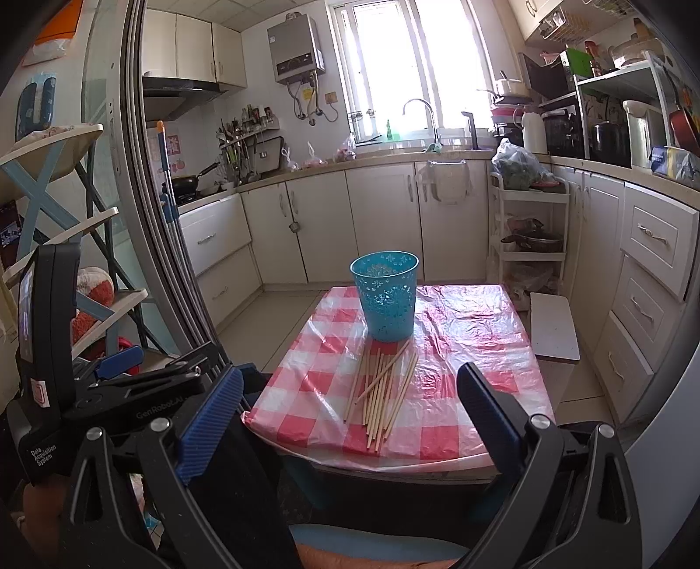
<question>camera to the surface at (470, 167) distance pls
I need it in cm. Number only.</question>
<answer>114.8</answer>
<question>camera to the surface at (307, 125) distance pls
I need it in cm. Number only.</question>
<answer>173.7</answer>
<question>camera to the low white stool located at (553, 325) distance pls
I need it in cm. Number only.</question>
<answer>69.7</answer>
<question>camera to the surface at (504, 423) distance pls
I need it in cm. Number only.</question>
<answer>7.4</answer>
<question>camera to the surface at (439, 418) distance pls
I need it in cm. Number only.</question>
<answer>36.1</answer>
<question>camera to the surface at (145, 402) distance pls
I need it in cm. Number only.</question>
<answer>9.5</answer>
